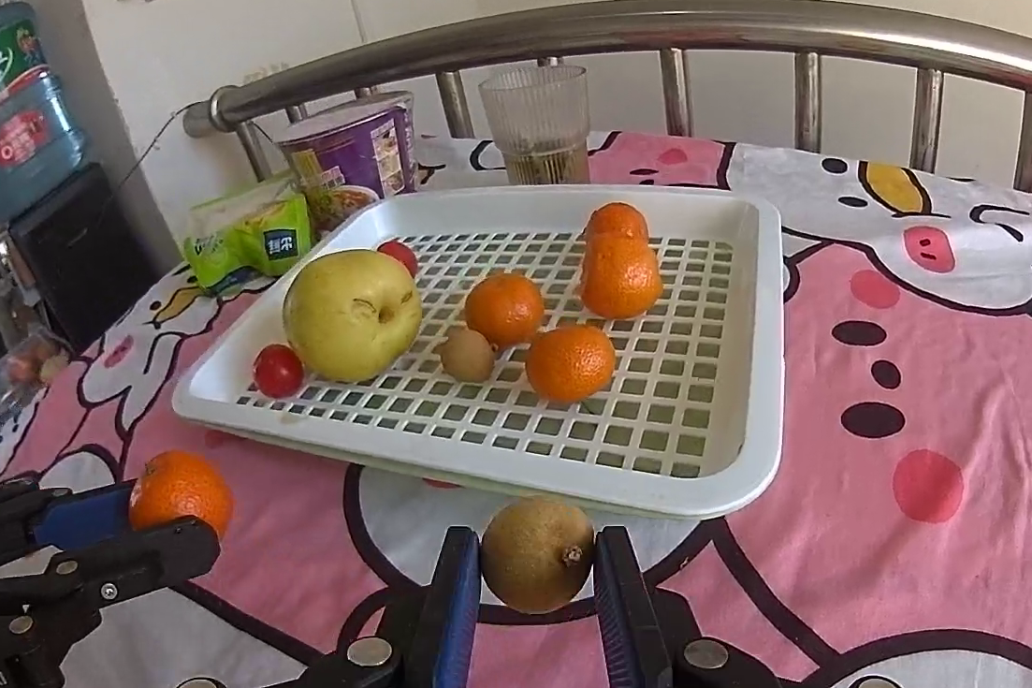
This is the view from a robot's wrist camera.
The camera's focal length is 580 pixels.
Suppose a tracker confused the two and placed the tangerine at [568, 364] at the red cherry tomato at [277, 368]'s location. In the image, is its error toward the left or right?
left

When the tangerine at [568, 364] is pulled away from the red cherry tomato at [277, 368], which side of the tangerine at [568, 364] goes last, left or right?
left

